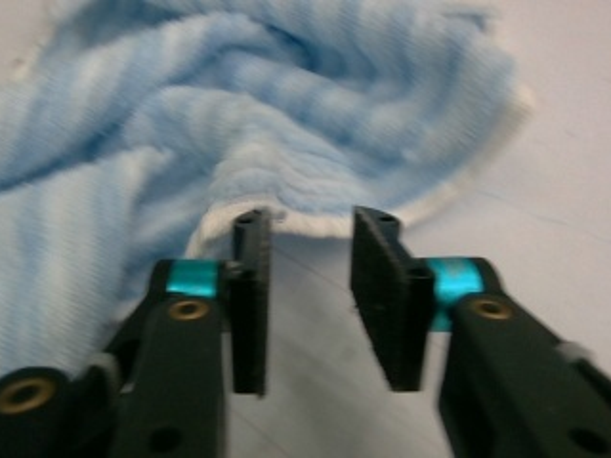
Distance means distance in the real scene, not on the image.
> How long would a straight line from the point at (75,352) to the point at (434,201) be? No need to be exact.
4 in.
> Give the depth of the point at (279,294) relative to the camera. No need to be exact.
5 in.
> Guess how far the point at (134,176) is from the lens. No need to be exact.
5 in.
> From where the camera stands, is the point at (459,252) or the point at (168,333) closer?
The point at (168,333).
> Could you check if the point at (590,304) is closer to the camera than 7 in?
Yes.
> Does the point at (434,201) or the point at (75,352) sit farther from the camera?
The point at (434,201).
